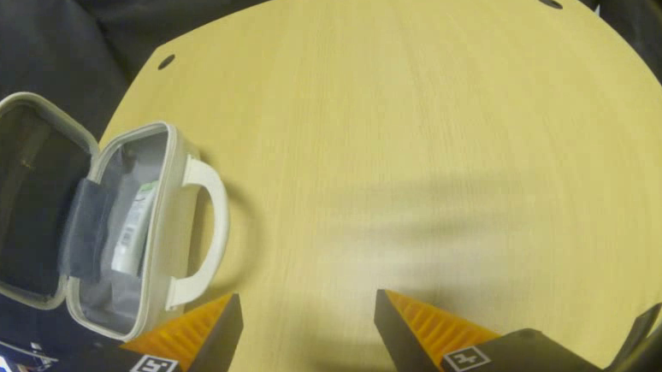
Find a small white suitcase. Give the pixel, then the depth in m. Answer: 166,208, 0.222 meters
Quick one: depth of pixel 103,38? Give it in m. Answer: 0.605
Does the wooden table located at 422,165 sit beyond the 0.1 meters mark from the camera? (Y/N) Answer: Y
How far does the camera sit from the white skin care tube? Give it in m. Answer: 0.282
